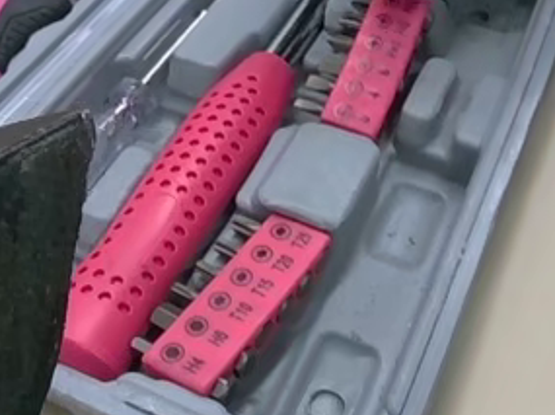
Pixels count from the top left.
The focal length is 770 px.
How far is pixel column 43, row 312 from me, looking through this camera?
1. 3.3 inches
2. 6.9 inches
1
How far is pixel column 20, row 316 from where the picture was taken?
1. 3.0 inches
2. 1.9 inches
1
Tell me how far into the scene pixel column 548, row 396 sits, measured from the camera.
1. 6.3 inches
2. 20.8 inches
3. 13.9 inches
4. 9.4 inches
1
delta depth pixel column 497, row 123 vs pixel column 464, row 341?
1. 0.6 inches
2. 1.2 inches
2
